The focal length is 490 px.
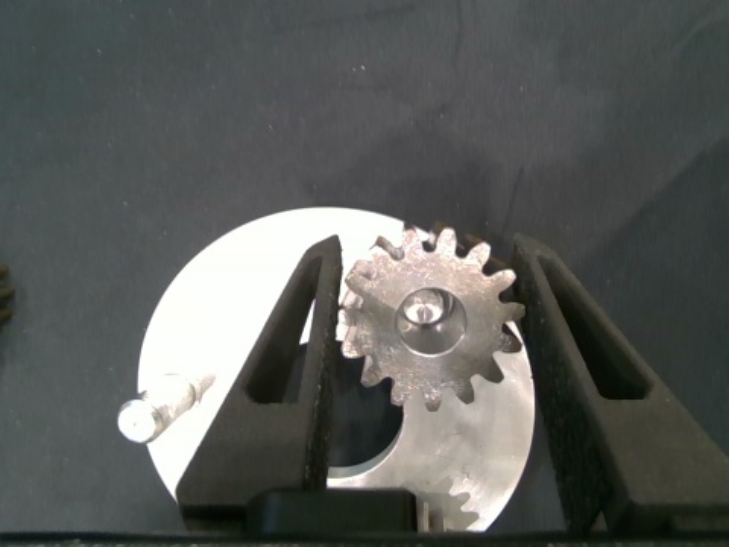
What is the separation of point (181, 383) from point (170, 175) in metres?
0.07

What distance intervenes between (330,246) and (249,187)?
6.9 centimetres

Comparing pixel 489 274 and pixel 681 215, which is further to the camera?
pixel 681 215

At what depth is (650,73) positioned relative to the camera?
0.15 metres

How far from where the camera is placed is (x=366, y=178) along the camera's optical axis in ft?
0.53

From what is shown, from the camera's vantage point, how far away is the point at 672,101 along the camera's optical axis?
149mm

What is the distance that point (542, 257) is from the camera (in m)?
0.10

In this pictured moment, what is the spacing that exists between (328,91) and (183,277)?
8.0 centimetres

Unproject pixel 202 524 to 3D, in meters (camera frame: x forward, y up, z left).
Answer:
(0.066, -0.033, 0.021)

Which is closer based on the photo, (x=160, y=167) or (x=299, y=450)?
(x=299, y=450)

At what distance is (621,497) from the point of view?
63mm

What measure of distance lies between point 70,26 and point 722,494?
211 mm

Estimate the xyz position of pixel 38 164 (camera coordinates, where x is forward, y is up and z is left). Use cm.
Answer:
(17.5, 3.8, 11.4)

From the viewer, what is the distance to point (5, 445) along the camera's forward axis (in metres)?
0.19

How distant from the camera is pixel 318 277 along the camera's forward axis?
0.342 feet

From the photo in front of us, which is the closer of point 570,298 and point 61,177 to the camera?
point 570,298

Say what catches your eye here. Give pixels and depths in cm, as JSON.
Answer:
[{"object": "bare pin", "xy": [167, 409], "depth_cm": 16.1}]

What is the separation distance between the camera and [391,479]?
0.561ft
